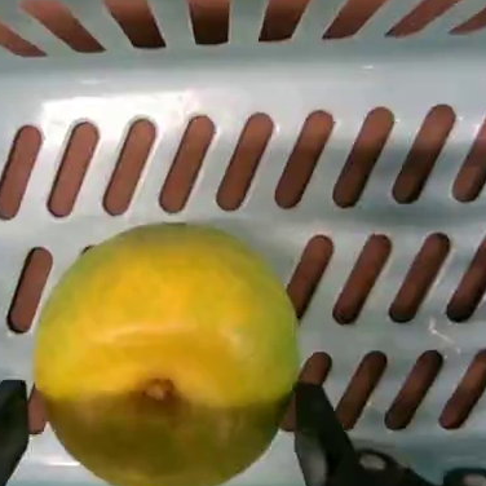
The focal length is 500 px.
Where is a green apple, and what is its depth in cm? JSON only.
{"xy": [163, 348], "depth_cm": 12.5}
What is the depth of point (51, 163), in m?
0.191
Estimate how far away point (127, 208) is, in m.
0.193
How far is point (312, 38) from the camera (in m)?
0.152
